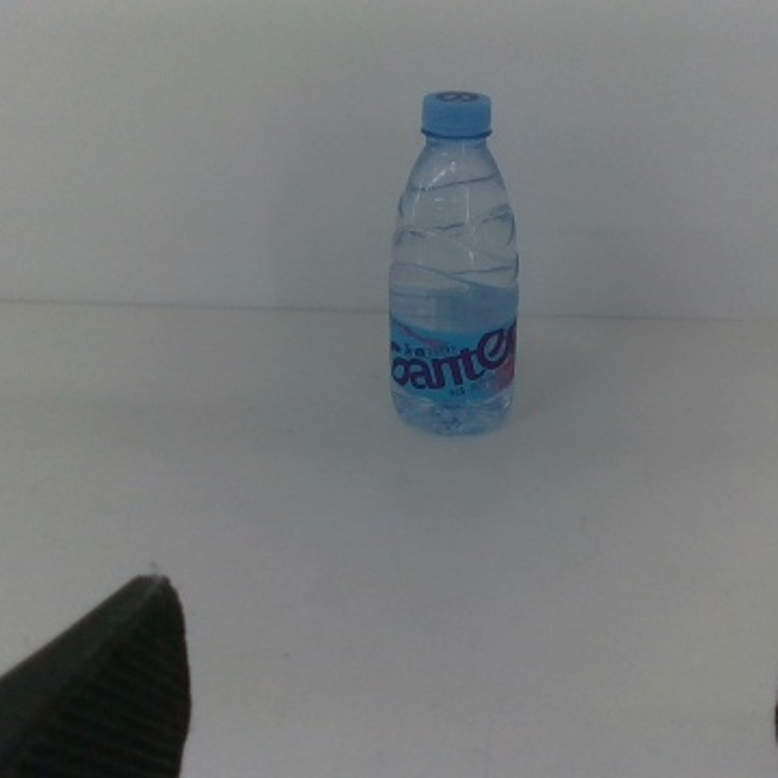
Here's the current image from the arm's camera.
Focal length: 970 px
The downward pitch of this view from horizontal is 27 deg.
